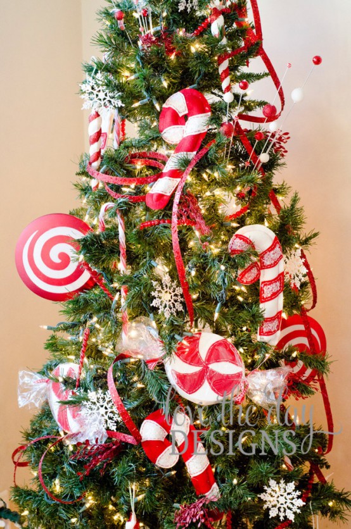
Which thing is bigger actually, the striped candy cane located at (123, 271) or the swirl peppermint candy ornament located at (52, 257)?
striped candy cane
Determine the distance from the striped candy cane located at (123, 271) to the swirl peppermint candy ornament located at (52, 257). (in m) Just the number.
0.25
